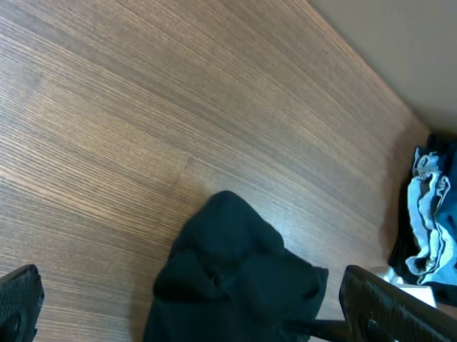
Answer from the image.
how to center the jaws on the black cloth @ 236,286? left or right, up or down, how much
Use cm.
4.8 centimeters right / 19.6 centimeters down
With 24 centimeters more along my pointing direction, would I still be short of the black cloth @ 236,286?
no
